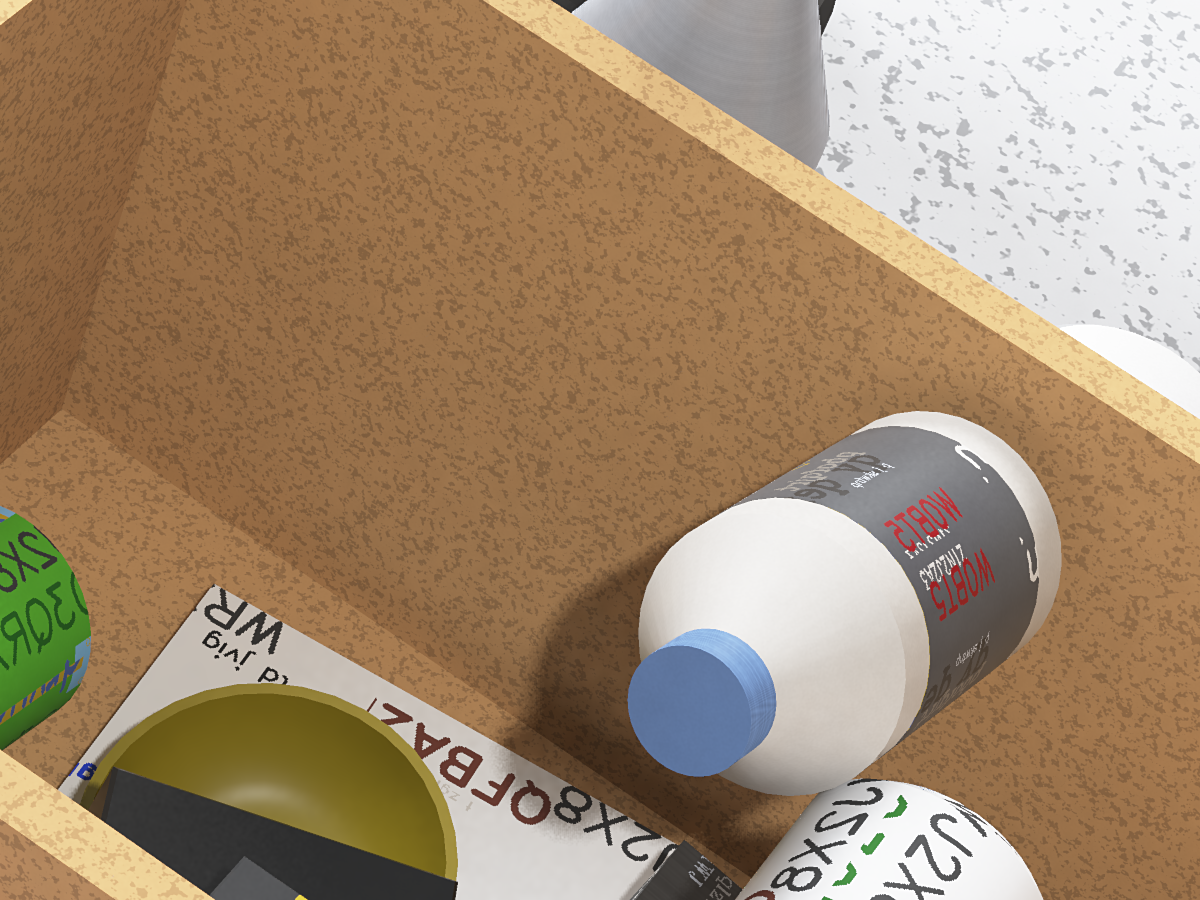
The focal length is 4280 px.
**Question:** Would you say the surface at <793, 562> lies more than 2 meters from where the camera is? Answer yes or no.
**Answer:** No.

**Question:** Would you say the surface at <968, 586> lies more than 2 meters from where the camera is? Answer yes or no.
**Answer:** No.

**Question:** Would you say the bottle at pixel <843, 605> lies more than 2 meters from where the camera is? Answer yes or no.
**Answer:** No.

